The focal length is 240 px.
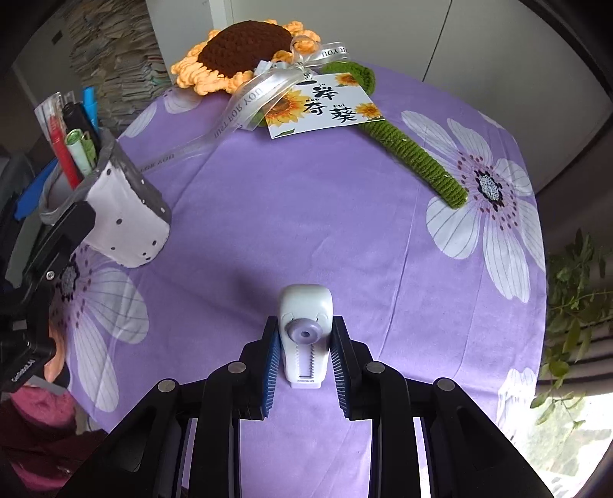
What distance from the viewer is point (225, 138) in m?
0.20

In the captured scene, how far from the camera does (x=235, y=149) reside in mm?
204

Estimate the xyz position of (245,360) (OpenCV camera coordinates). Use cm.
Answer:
(-2.4, 4.0, 8.8)

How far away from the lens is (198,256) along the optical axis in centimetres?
16.8

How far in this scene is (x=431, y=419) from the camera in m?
0.06

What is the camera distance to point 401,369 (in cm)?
14.5

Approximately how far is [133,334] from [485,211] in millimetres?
352

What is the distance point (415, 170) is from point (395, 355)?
0.17m

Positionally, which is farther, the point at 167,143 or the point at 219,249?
the point at 167,143

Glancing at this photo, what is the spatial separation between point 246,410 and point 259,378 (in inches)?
0.52

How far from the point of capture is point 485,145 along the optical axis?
0.763 feet

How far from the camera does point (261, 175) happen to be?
0.636 feet

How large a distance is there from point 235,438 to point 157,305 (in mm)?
137

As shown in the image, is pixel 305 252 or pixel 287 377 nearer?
pixel 287 377

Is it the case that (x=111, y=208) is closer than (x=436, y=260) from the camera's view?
Yes

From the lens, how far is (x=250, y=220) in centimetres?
17.9

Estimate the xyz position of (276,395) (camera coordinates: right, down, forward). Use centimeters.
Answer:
(-1.9, 8.9, 13.9)
